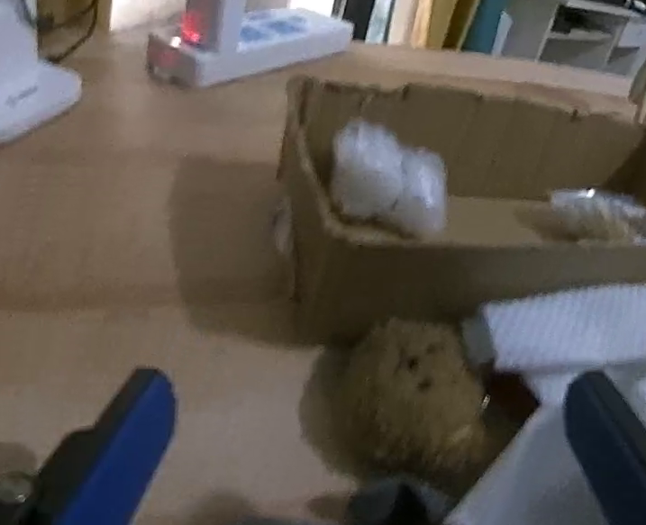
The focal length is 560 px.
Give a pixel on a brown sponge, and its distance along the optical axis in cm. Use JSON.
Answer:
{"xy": [414, 401], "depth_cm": 18.3}

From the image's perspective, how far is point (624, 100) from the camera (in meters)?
0.574

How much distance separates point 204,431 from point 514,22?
4.443 feet

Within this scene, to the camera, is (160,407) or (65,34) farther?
(65,34)

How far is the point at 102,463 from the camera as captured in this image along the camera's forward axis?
84 mm

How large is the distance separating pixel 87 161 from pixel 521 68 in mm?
482

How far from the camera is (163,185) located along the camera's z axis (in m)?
0.297

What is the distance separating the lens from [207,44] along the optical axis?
0.383m

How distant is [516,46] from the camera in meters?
1.283

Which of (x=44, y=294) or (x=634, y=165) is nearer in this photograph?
(x=44, y=294)

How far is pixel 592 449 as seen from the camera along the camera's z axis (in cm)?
9.4

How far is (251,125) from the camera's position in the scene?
36.5 cm

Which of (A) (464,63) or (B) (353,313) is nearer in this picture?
(B) (353,313)

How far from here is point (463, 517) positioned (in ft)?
0.502

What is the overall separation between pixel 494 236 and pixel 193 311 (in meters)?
0.175

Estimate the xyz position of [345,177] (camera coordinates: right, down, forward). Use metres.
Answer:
(0.011, -0.041, 0.264)

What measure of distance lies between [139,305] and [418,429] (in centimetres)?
12.9

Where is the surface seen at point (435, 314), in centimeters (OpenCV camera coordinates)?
(4.6, 2.2, 22.2)
